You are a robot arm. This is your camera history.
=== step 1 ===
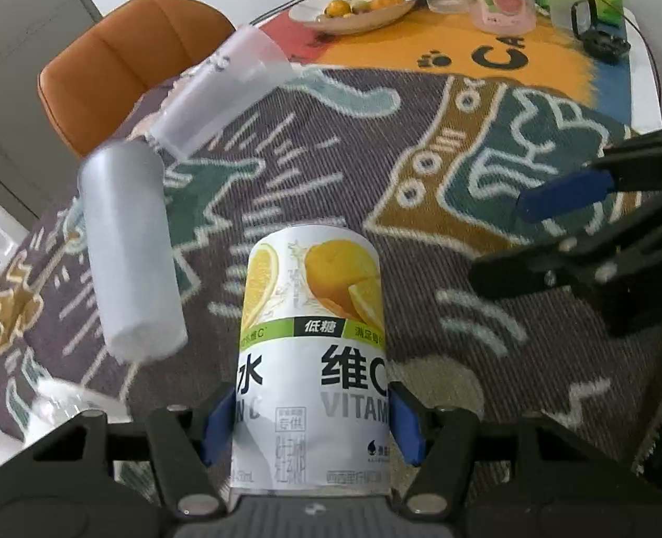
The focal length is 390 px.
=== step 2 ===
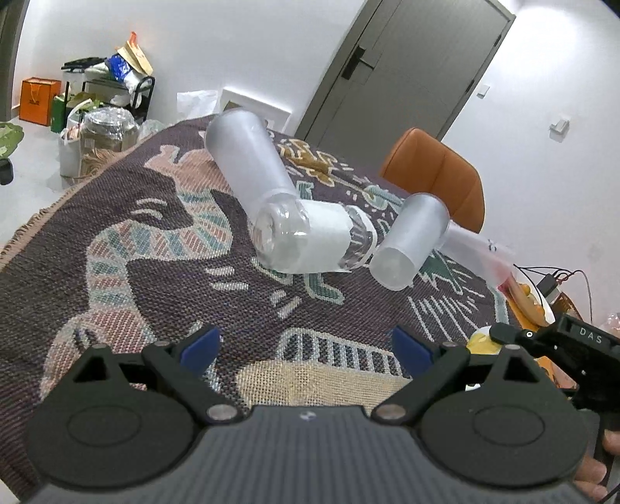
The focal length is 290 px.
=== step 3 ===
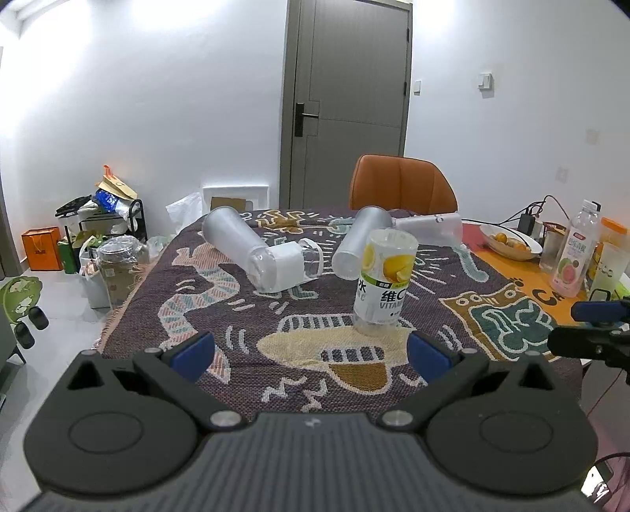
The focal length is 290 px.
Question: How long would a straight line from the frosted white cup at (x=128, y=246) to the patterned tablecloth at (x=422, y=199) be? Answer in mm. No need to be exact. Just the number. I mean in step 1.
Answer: 201

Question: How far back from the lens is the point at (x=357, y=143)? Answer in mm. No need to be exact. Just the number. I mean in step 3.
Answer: 1832

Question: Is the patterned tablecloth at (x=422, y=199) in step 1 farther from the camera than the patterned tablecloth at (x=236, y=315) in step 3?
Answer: no

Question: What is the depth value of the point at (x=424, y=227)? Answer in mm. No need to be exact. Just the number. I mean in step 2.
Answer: 347

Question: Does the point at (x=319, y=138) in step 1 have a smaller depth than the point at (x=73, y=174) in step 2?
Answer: yes

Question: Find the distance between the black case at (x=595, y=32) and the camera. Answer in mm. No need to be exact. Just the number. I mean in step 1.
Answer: 325

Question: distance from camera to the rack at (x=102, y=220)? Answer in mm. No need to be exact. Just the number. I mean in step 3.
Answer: 1590

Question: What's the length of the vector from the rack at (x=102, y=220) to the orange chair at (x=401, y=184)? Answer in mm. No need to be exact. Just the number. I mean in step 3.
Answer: 1826

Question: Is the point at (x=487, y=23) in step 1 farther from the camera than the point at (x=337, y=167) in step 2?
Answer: no

